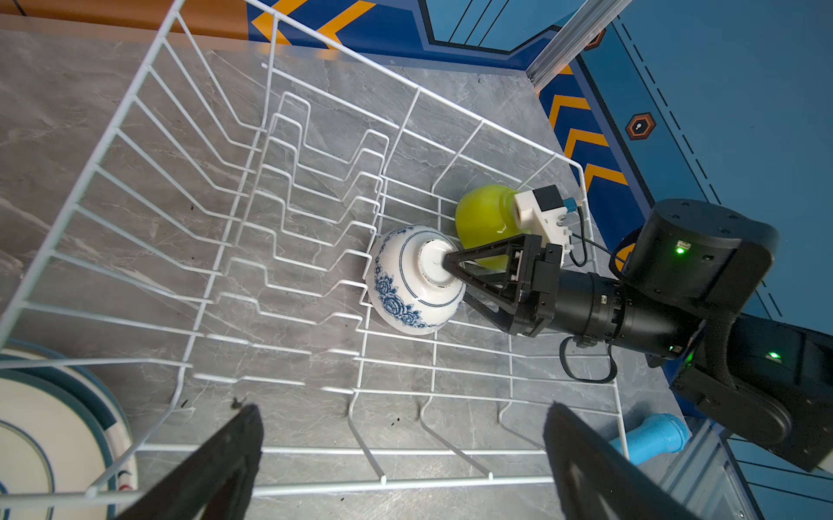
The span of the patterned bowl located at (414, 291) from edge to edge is 0.08 metres.
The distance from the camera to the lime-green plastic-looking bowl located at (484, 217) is 0.35 metres.
